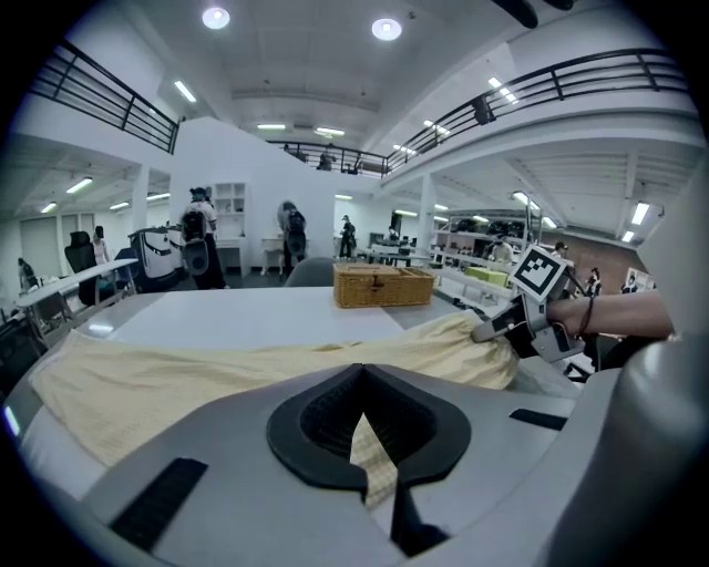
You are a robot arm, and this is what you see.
The spot at pixel x=268, y=214 lies at roughly 10.5 feet from the camera.
The 3D distance between the spot at pixel x=268, y=214 and the spot at pixel x=475, y=224 comes to 13.2 feet.
distance from the spot at pixel x=305, y=303 to the spot at pixel x=269, y=375 is roughly 0.9 feet
The distance between the lens and the spot at pixel x=305, y=303 is 1.5 feet.
Relative to the camera, the spot at pixel x=271, y=148 sits at a depth of 9.2 feet.
The distance separating the spot at pixel x=267, y=203 and the spot at pixel x=257, y=285 is roughly 6.0 feet.
The spot at pixel x=269, y=375 lies at roughly 0.7 feet from the camera.
